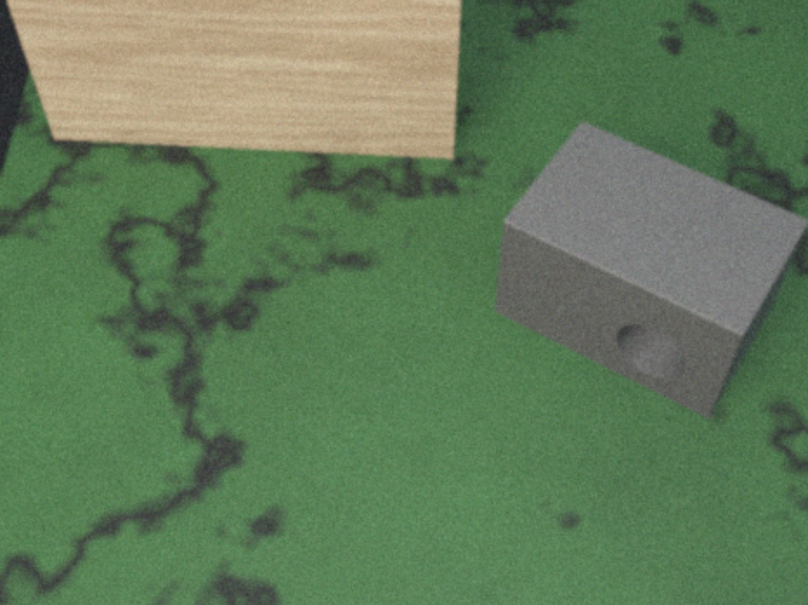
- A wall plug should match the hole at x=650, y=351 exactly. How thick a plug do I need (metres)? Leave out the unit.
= 0.023
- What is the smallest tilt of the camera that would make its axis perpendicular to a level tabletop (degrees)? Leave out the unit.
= 37
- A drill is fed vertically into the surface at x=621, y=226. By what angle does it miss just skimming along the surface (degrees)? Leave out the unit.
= 90
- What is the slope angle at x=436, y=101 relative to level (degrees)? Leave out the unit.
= 90
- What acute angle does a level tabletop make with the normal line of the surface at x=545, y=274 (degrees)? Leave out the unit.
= 0
